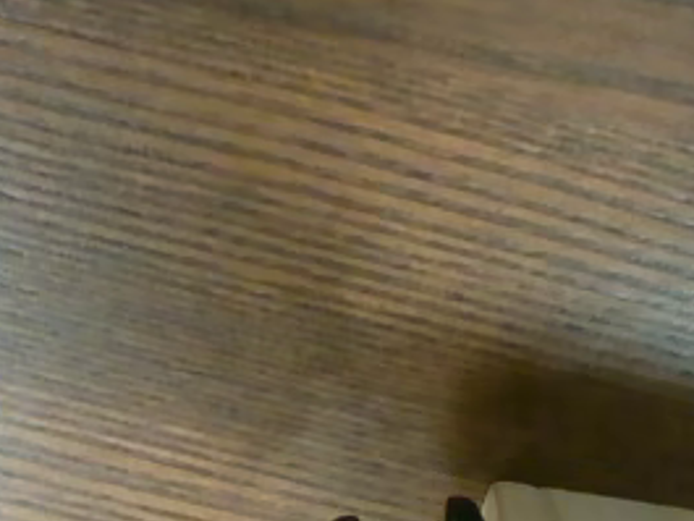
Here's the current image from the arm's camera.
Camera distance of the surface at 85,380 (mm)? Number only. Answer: 109
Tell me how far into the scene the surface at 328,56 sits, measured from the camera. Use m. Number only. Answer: 0.096
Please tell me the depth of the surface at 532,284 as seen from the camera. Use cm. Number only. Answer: 10.3
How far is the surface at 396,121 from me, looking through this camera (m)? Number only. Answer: 0.098
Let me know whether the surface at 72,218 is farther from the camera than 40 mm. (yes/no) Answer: Yes
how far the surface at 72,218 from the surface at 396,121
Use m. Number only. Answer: 0.040
